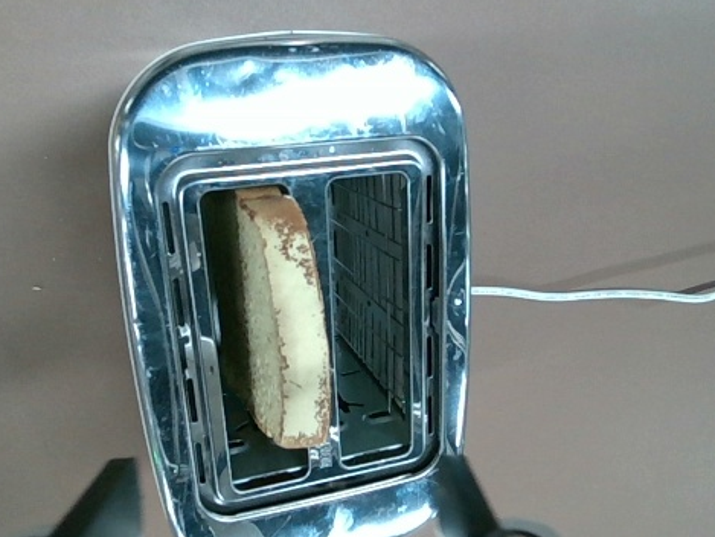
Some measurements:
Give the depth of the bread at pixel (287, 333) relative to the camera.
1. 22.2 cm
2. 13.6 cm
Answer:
1
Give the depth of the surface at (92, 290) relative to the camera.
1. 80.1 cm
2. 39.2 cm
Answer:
2
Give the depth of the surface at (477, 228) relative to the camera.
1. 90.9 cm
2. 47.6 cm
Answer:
2
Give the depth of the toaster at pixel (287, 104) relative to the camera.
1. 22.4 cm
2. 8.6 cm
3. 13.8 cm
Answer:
1
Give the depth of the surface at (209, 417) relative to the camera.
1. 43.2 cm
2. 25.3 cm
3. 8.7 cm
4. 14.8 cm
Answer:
2
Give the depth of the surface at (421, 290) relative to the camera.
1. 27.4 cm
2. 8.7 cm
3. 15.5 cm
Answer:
1
